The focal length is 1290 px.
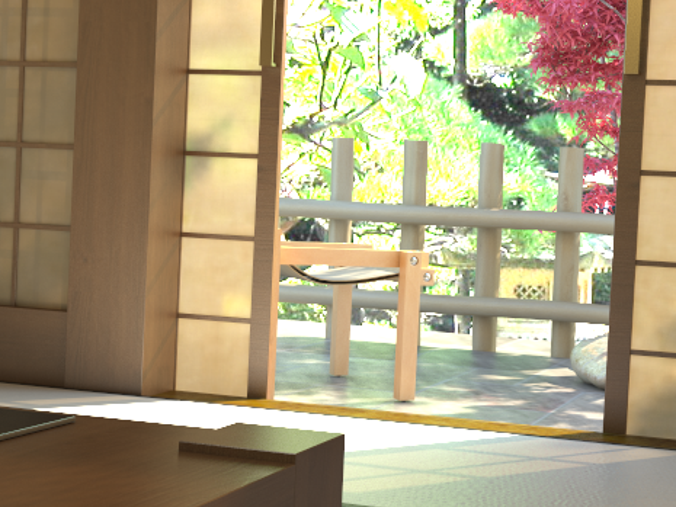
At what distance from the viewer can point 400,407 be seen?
14.7ft

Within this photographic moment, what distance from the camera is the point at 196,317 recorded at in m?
4.02

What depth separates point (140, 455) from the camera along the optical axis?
131 cm

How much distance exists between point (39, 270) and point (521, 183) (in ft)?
20.1

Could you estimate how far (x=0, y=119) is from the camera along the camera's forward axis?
163 inches

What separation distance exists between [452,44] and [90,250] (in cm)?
627

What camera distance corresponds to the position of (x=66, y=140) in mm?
4063

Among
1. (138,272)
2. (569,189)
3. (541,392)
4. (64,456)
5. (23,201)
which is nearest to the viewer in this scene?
(64,456)

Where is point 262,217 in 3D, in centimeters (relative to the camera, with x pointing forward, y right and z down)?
(393, -22, -11)

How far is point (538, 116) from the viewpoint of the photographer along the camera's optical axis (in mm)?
9709

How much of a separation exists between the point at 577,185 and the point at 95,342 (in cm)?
298

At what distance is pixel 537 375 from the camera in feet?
18.0

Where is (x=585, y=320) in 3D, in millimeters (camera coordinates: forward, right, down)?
(6055, 1175, 319)

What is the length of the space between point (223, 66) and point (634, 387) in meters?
1.57

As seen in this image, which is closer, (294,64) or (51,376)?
(51,376)

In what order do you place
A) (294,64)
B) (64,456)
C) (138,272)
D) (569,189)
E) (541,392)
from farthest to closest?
(294,64), (569,189), (541,392), (138,272), (64,456)

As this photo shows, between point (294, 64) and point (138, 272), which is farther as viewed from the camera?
point (294, 64)

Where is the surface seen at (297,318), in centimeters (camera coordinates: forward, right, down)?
(994, -30, 50)

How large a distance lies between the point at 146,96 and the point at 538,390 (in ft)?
6.75

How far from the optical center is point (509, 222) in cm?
618

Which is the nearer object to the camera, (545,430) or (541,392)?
(545,430)

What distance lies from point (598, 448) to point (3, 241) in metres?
2.00

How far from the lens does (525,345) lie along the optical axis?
7.63 meters
